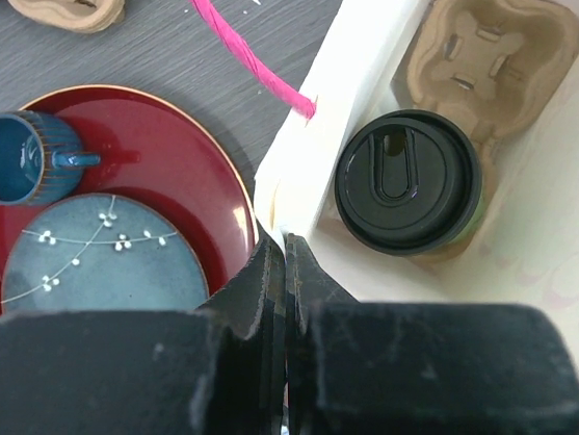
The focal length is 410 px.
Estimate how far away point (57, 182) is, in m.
0.353
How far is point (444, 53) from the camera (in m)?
0.303
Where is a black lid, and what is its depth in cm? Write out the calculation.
Pixel: (409, 172)
Edge pixels: (336, 182), (480, 182)
Apparent size = 480 - 336 = 144 px
Actual size: about 8.2 cm
Distance = focal length * actual size / apparent size = 410 * 8.2 / 144 = 23.3 cm
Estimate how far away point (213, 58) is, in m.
0.377
